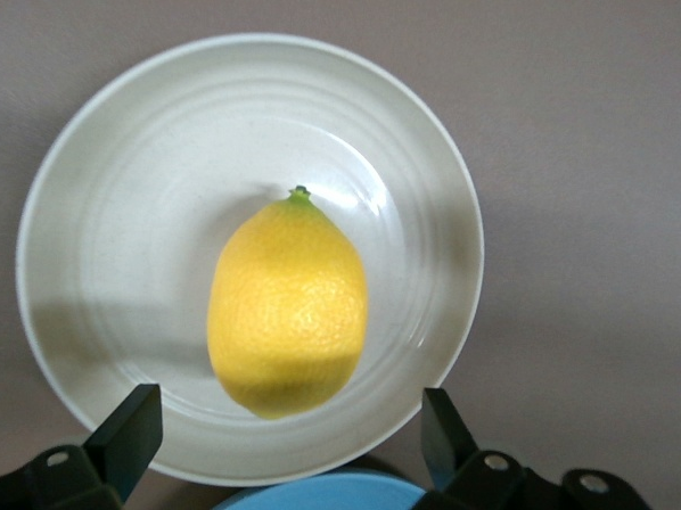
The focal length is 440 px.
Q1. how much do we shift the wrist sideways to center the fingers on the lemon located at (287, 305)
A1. left by 0.1 centimeters

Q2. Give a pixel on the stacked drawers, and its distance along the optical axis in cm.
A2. not in frame

